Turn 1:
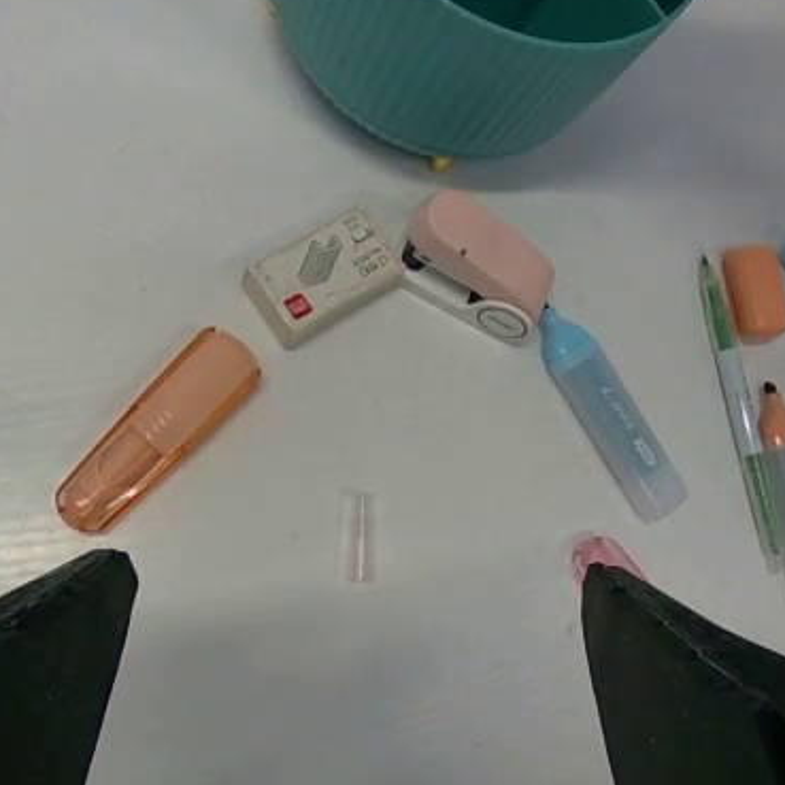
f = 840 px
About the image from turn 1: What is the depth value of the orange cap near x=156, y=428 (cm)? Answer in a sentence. In camera coordinates, the orange cap near x=156, y=428 has a depth of 28.1 centimeters.
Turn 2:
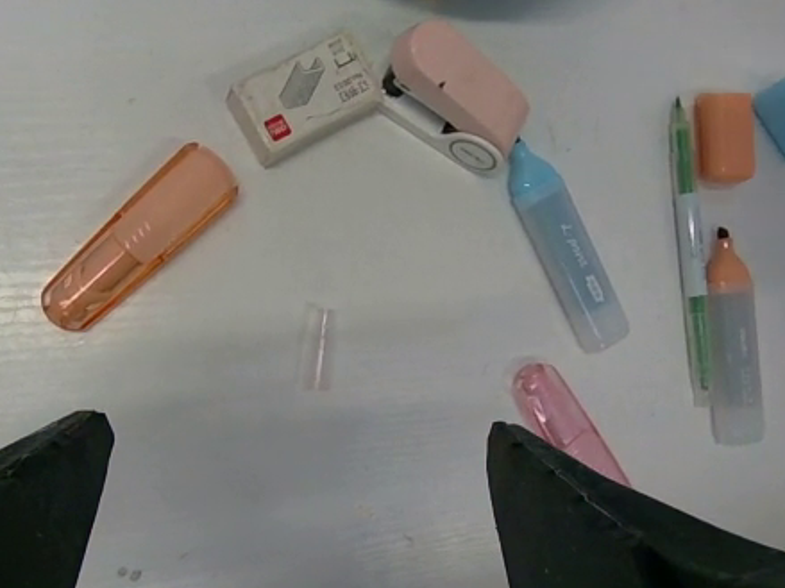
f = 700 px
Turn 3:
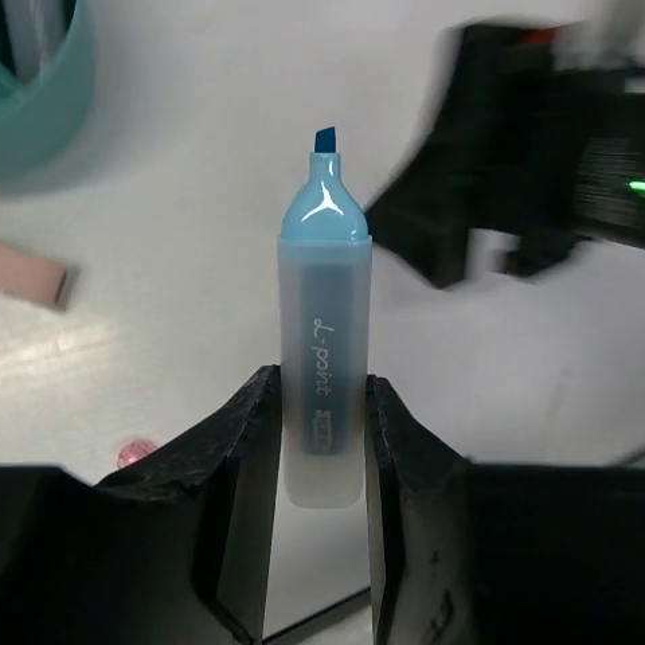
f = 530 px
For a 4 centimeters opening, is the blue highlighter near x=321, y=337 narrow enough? yes
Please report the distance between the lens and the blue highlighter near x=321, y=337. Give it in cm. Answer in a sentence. The blue highlighter near x=321, y=337 lies at roughly 13.3 centimeters from the camera.
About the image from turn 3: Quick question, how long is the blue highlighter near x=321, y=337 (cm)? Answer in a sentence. The span of the blue highlighter near x=321, y=337 along its longest direction is 10.2 centimeters.
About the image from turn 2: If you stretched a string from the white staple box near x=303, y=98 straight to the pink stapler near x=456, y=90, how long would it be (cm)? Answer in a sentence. The direct distance between the white staple box near x=303, y=98 and the pink stapler near x=456, y=90 works out to 5.7 centimeters.
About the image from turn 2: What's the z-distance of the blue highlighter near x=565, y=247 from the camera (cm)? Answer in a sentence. Along the camera's viewing axis, the blue highlighter near x=565, y=247 is 30.0 centimeters out.
